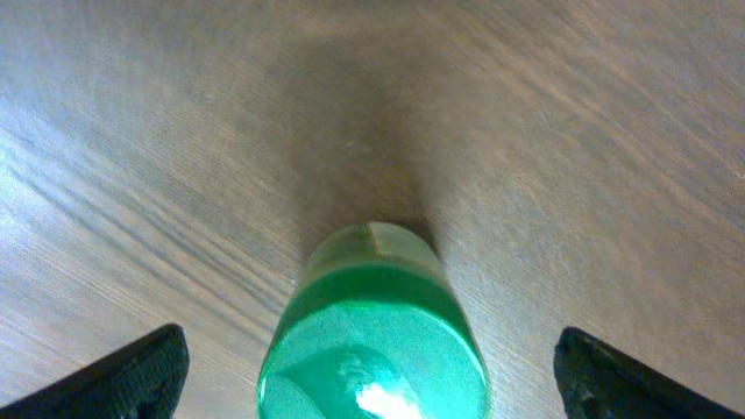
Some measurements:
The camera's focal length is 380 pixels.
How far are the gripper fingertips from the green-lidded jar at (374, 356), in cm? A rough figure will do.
1 cm
